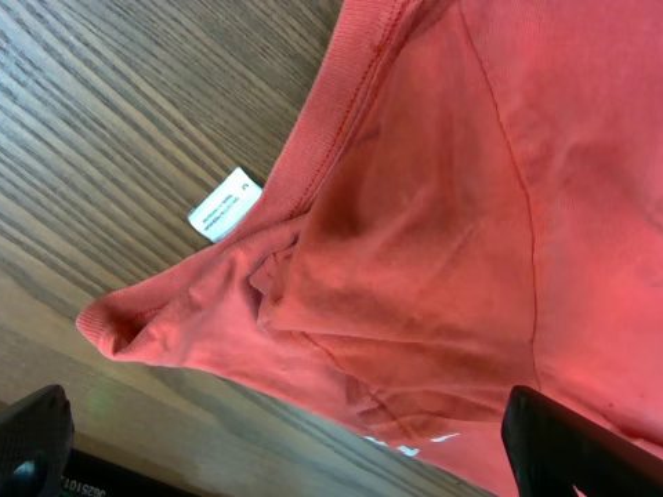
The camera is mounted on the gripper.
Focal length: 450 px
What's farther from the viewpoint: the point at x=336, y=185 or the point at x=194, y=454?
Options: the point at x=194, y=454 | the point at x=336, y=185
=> the point at x=194, y=454
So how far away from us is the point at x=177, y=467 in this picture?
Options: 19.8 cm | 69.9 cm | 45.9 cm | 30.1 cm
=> 30.1 cm
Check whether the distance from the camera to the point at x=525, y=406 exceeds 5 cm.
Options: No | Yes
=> Yes
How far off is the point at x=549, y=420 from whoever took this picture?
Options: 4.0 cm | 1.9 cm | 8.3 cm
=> 8.3 cm
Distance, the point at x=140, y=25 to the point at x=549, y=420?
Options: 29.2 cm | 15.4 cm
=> 15.4 cm
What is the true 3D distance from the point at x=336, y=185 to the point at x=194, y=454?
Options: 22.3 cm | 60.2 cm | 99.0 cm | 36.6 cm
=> 22.3 cm
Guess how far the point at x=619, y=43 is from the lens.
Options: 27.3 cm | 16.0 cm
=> 16.0 cm
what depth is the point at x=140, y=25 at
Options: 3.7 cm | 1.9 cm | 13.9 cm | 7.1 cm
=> 13.9 cm
